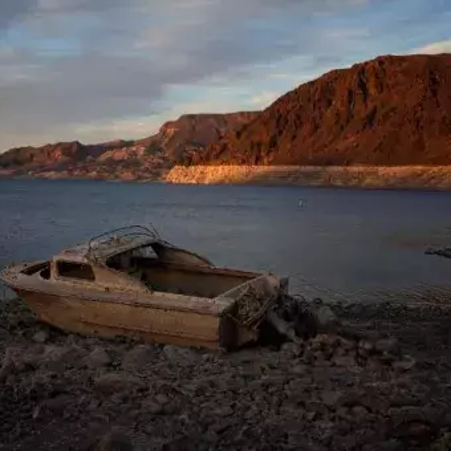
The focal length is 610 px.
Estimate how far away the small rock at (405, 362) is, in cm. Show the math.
Edge pixels: (392, 363), (416, 363)
Physical size ≈ 38.4 cm
Apparent size = 416 - 392 = 24 px
Depth = focal length × physical size / apparent size = 610 × 38.4 / 24 = 976.0 cm
